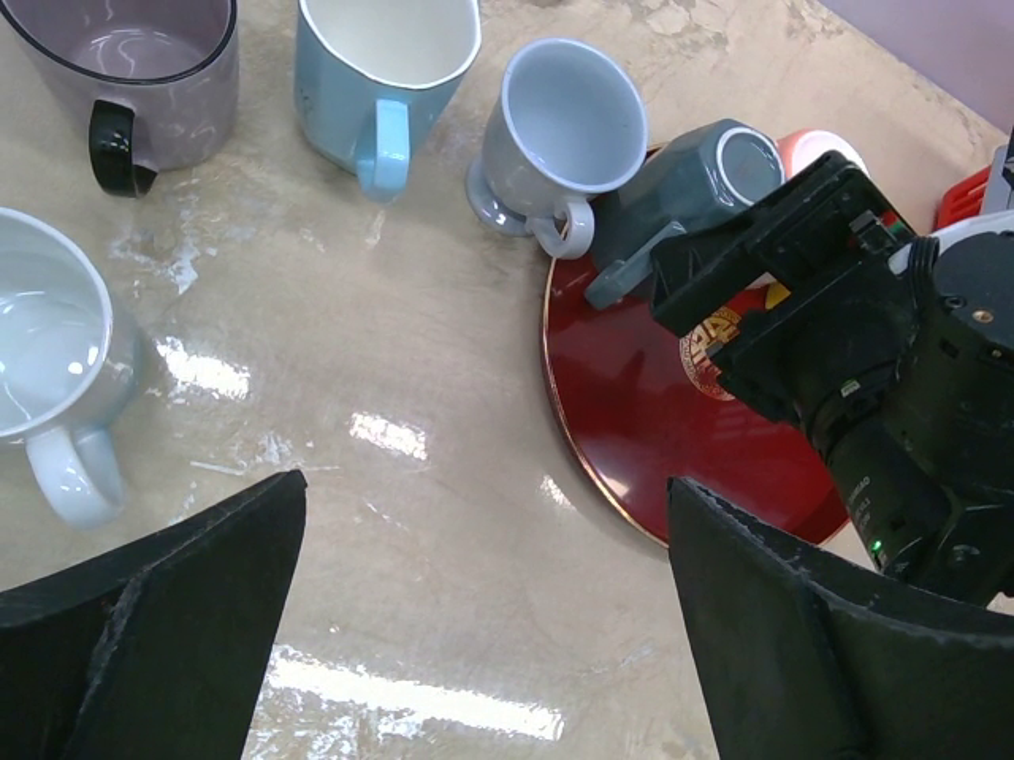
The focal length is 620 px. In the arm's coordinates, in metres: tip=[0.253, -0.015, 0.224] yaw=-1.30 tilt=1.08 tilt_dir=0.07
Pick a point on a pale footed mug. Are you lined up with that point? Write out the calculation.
Pale footed mug: pixel (563, 127)
Where the gripper would land if lowered vertically: (361, 499)
Error right in the image: about 0.093 m
Error up in the image: about 0.213 m
Image right, in the arm's axes = (cos(yaw), sin(yaw)) = (cos(-1.30), sin(-1.30)) = (0.267, -0.964)
Image up, in the arm's axes = (-sin(yaw), cos(yaw)) = (0.964, 0.267)
Move = error right * image right + error up * image up = 0.093 * (0.267, -0.964) + 0.213 * (0.964, 0.267) = (0.230, -0.033) m
New position = tip + move = (0.253, -0.015) + (0.230, -0.033) = (0.483, -0.048) m
Length of the move = sqrt(0.230^2 + (-0.033)^2) = 0.232 m
Lined up (within 0.02 m)? 0.232 >= 0.02, so no
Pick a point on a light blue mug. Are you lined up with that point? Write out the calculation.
Light blue mug: pixel (381, 72)
Where the gripper would land if lowered vertically: (361, 499)
Error right in the image: about -0.017 m, after correcting for the viewing angle (in raw pixels, the point is right of the landing spot)
Error up in the image: about 0.189 m
Image right, in the arm's axes = (cos(yaw), sin(yaw)) = (cos(-1.30), sin(-1.30)) = (0.267, -0.964)
Image up, in the arm's axes = (-sin(yaw), cos(yaw)) = (0.964, 0.267)
Move = error right * image right + error up * image up = -0.017 * (0.267, -0.964) + 0.189 * (0.964, 0.267) = (0.178, 0.067) m
New position = tip + move = (0.253, -0.015) + (0.178, 0.067) = (0.431, 0.052) m
Length of the move = sqrt(0.178^2 + 0.067^2) = 0.190 m
Lined up (within 0.02 m)? 0.190 >= 0.02, so no
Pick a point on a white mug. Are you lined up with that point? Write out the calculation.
White mug: pixel (48, 357)
Where the gripper would land if lowered vertically: (361, 499)
Error right in the image: about -0.154 m
Error up in the image: about 0.066 m
Image right, in the arm's axes = (cos(yaw), sin(yaw)) = (cos(-1.30), sin(-1.30)) = (0.267, -0.964)
Image up, in the arm's axes = (-sin(yaw), cos(yaw)) = (0.964, 0.267)
Move = error right * image right + error up * image up = -0.154 * (0.267, -0.964) + 0.066 * (0.964, 0.267) = (0.023, 0.166) m
New position = tip + move = (0.253, -0.015) + (0.023, 0.166) = (0.276, 0.151) m
Length of the move = sqrt(0.023^2 + 0.166^2) = 0.168 m
Lined up (within 0.02 m)? 0.168 >= 0.02, so no
